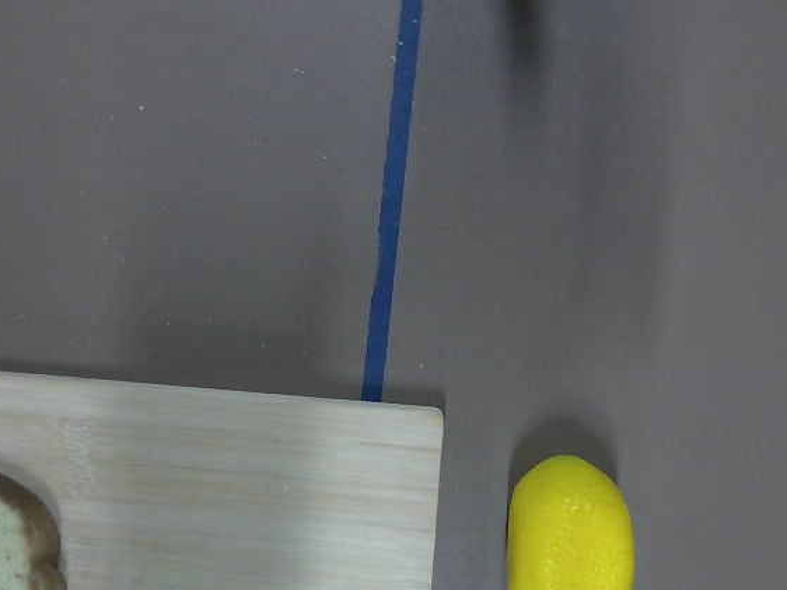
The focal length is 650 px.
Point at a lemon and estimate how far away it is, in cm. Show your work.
Position in the image: (570, 547)
Edges: (507, 555), (633, 555)
Apparent size = 633 − 507 = 126 px
Actual size ≈ 5.2 cm
Distance = focal length × actual size / apparent size = 650 × 5.2 / 126 = 26.8 cm
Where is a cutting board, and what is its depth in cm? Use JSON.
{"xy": [247, 531], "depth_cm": 30.3}
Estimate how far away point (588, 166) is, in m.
0.303
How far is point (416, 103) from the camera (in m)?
0.305
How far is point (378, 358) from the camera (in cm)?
31.1
